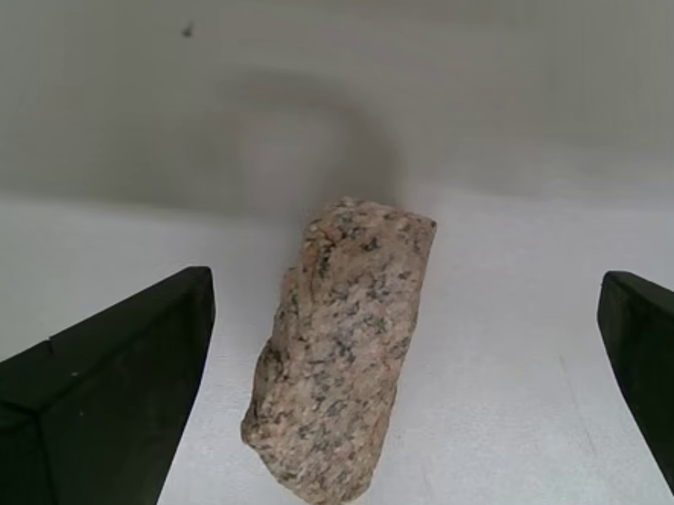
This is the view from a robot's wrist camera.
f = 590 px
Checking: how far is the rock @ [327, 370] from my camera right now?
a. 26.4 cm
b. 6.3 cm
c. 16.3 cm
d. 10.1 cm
d
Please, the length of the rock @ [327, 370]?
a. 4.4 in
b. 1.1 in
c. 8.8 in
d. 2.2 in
d
